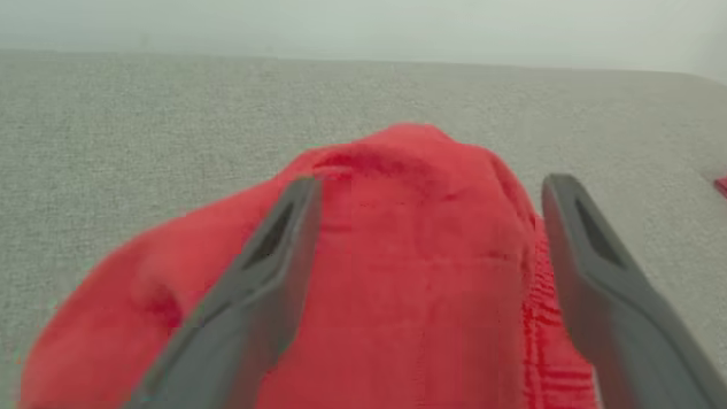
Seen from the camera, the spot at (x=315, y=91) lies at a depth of 13.5 in.
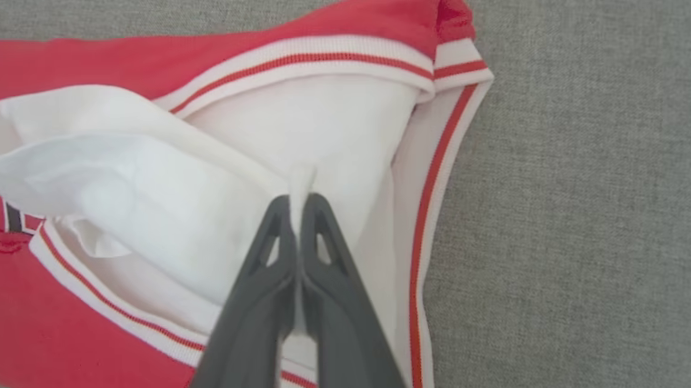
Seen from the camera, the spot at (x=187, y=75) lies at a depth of 6.5 in.
